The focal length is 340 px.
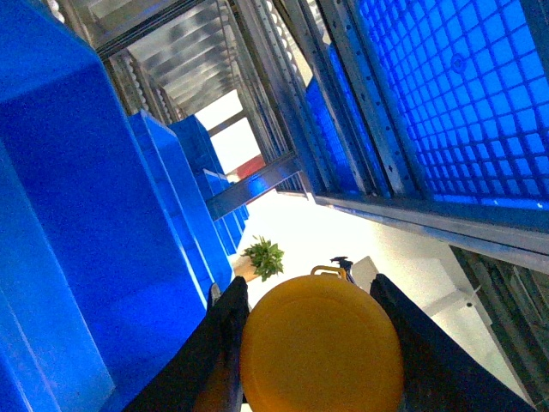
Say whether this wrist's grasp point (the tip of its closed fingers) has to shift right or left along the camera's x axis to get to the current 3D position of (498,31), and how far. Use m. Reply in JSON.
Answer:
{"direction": "right", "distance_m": 0.181}

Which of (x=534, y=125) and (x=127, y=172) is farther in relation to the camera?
(x=127, y=172)

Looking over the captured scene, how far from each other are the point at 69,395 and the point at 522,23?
0.59 m

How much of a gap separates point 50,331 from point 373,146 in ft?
1.74

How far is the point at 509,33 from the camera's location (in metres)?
0.28

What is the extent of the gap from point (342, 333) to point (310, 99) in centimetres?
89.6

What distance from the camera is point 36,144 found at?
1.552 feet

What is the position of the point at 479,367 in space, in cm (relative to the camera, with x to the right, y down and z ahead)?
(4.0, 3.0, 6.5)

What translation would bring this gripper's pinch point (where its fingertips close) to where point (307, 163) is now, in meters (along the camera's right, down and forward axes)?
(0.088, -0.153, 0.874)

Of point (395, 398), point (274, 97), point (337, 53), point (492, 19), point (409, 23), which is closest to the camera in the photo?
point (395, 398)

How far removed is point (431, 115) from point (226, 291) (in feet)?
1.42

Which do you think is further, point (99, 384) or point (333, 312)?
point (99, 384)

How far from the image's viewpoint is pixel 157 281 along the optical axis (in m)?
0.49

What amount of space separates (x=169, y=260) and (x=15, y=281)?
18.1cm

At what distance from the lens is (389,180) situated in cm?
56.9

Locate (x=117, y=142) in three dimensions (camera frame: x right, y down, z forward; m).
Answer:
(-0.219, -0.095, 0.478)

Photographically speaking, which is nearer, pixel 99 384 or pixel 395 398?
pixel 395 398

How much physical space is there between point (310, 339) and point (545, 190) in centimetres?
33.8

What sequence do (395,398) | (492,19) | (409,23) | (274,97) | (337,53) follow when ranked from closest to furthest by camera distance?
(395,398)
(492,19)
(409,23)
(337,53)
(274,97)

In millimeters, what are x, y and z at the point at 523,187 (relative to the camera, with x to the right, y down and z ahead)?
(246, -22, 334)

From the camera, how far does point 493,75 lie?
31.1 cm

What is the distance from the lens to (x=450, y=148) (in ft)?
1.40

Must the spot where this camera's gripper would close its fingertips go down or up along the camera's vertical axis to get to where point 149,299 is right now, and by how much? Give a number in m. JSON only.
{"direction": "down", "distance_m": 0.110}

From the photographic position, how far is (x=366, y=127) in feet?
1.83

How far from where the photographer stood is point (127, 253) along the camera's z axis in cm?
49.0

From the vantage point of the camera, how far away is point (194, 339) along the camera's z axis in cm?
7.1

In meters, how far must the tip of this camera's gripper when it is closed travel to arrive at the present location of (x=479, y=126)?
0.34
